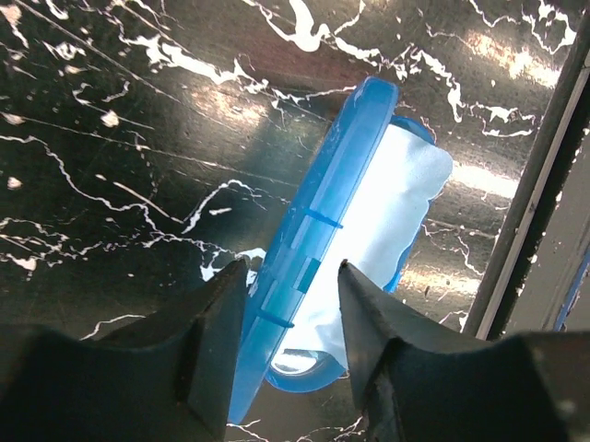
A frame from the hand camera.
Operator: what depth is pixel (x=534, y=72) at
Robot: 23.1 cm
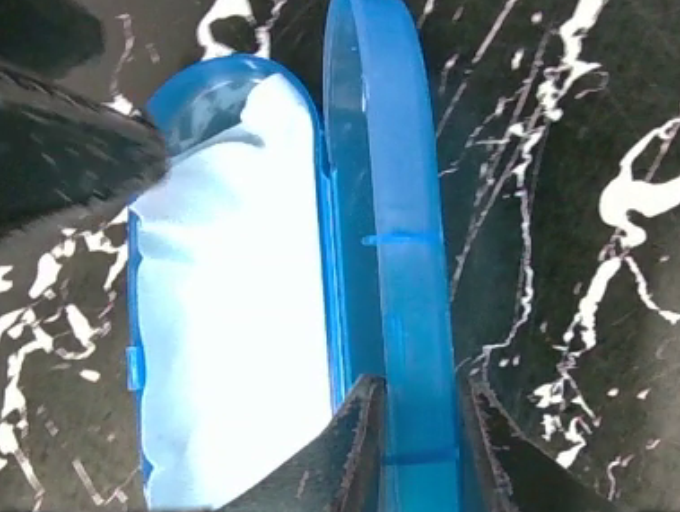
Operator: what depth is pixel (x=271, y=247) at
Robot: 19.6 cm
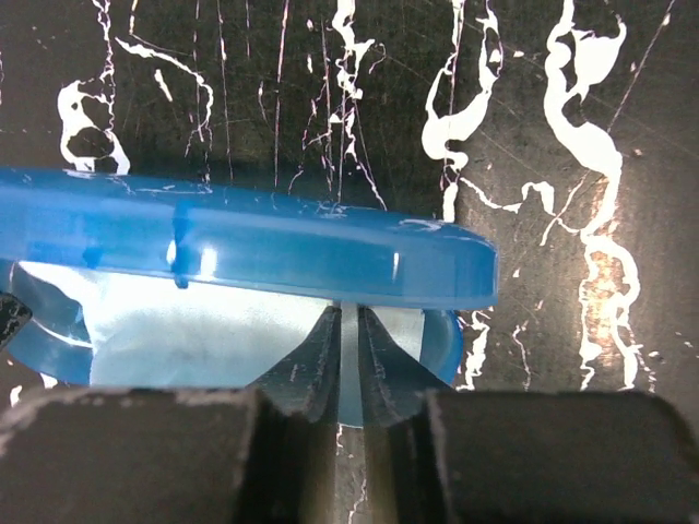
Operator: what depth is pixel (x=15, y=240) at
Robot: 11.0 cm
